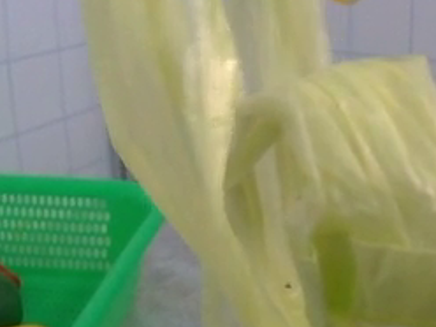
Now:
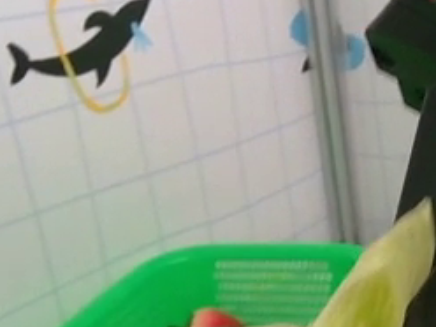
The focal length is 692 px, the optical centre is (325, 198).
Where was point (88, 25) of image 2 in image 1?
out of view
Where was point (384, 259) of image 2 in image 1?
moved
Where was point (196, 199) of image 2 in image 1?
out of view
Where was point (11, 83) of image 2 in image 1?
out of view
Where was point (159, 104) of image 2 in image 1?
out of view
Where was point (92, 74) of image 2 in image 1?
out of view
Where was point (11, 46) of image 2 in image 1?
out of view
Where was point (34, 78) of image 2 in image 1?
out of view
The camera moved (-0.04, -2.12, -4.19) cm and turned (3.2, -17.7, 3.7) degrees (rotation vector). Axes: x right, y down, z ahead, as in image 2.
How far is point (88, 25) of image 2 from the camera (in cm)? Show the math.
In image 1: out of view, so can't triangulate
Estimated depth ~ 66.7 cm
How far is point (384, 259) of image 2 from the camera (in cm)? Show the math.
In image 1: it moved, so can't triangulate
Estimated depth ~ 14.2 cm
